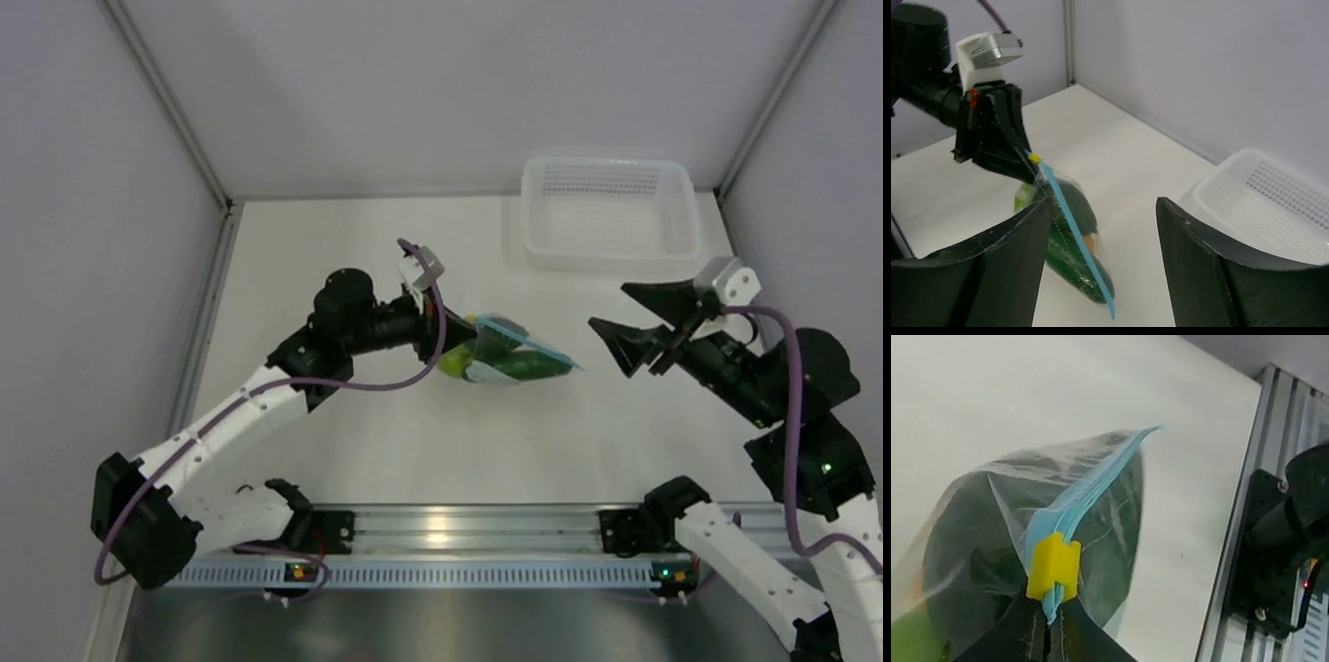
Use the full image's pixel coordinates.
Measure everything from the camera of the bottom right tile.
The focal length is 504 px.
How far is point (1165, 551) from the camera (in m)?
0.498
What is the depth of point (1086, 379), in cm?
57.5
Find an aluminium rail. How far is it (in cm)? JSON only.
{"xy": [1223, 578], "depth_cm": 50.5}
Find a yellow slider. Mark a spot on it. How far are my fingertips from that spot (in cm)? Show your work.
Where the fingertips would meet: pixel (1048, 589), depth: about 14.9 cm
Yellow slider: pixel (1053, 566), depth: about 11.6 cm
Ahead = object depth - fingertip depth = 11.6 - 14.9 = -3.3 cm
Right of the fingertips: about 0.1 cm
Down from the fingertips: about -1.0 cm
Total distance = sqrt(ahead^2 + right^2 + down^2) = sqrt((-3.3)^2 + 0.1^2 + (-1.0)^2) = 3.4 cm
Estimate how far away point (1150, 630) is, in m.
0.452
